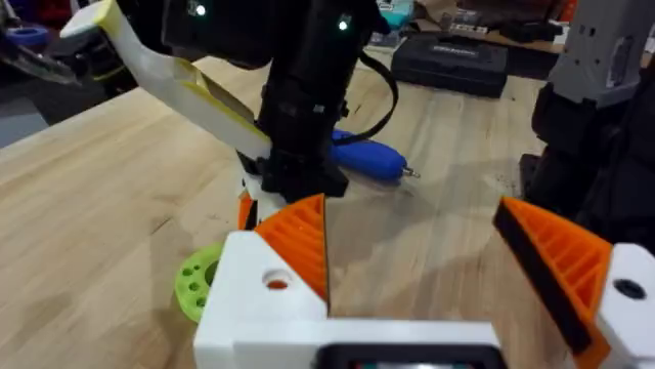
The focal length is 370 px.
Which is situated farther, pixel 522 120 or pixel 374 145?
pixel 522 120

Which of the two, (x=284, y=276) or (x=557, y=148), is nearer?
(x=284, y=276)

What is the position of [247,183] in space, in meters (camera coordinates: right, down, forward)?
(-0.062, -0.003, 0.298)

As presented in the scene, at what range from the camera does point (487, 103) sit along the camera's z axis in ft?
2.425

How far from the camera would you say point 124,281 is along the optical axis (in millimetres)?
355

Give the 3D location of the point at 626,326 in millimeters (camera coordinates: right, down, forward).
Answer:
(62, 29, 77)

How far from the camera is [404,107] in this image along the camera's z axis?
2.294 ft

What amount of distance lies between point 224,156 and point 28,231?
241 millimetres

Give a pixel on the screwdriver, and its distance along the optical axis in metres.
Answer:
[363, 159], 0.492 metres

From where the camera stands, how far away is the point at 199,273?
344 mm

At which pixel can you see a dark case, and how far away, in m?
(450, 62), 0.782 m

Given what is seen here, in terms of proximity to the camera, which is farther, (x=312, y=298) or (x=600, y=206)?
(x=600, y=206)

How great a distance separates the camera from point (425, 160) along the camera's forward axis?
0.551m

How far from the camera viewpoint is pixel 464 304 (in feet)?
1.141

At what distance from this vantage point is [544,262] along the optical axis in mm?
106

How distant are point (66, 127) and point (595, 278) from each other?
2.255ft

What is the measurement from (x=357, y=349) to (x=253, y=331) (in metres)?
0.020

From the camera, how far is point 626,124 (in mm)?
327

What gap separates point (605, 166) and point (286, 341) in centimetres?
41.0
